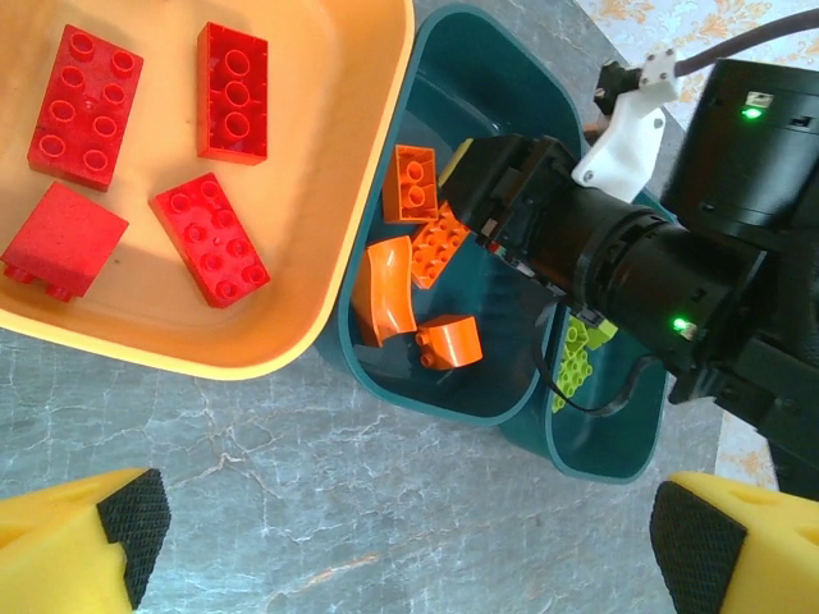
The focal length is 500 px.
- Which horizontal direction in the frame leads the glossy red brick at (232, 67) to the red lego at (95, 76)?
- Left.
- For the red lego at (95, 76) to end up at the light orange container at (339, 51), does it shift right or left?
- Right.
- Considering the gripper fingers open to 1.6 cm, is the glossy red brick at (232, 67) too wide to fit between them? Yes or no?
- Yes.
